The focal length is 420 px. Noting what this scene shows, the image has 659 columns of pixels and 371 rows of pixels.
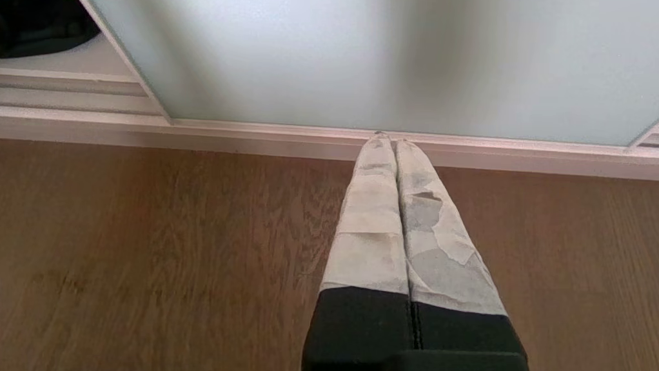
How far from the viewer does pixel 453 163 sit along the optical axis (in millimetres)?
801

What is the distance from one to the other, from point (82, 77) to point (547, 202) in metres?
0.929

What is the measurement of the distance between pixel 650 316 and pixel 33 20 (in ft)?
4.023

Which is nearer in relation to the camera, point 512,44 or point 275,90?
point 512,44

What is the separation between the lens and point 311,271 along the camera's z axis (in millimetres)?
727

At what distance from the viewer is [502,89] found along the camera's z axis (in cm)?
60.3

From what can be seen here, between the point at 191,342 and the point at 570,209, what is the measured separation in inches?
28.44

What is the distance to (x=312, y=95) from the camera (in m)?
0.669

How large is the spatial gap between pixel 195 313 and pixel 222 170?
0.267m

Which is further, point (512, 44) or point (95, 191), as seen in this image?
point (95, 191)

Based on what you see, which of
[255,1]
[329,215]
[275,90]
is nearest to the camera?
[255,1]

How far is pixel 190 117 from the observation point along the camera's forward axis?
768mm

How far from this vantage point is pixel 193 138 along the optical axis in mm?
797

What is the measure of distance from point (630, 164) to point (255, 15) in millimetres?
725

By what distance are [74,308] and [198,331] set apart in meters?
0.215

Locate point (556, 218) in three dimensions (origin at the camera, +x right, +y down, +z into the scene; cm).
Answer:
(43.3, 6.3, 76.3)

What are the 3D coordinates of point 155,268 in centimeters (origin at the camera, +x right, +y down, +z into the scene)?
(-30.2, 14.3, 73.9)

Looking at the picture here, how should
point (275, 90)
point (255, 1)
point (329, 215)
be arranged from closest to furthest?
point (255, 1)
point (275, 90)
point (329, 215)

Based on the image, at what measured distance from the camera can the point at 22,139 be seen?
2.791 ft

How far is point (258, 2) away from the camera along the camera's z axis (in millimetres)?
513

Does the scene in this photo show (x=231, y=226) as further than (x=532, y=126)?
Yes

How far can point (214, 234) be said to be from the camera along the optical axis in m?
0.761

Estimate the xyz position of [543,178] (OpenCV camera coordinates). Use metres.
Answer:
(0.426, -0.014, 0.798)
